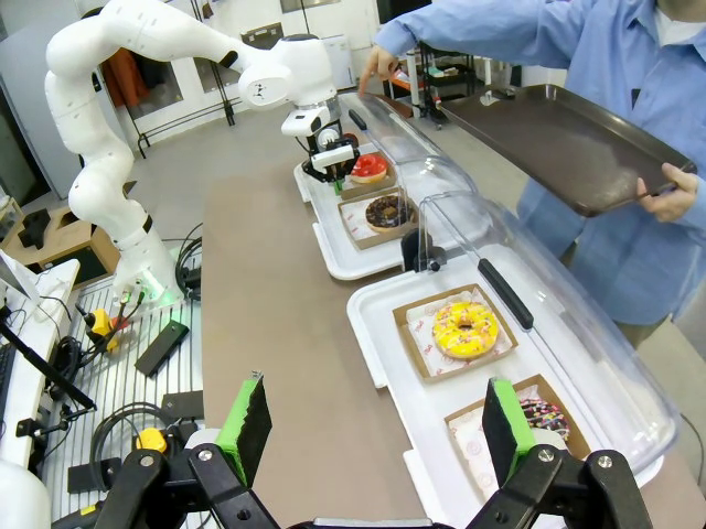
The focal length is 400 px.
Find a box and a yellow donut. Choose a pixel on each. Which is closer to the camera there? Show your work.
Box: pixel (400, 313), depth: about 59.5 cm
Yellow donut: pixel (464, 333), depth: about 53.9 cm
Compare the depths: 53.9 < 59.5
Closer to the camera: yellow donut
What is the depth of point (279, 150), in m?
3.046
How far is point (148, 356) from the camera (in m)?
0.815
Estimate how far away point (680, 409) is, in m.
1.128
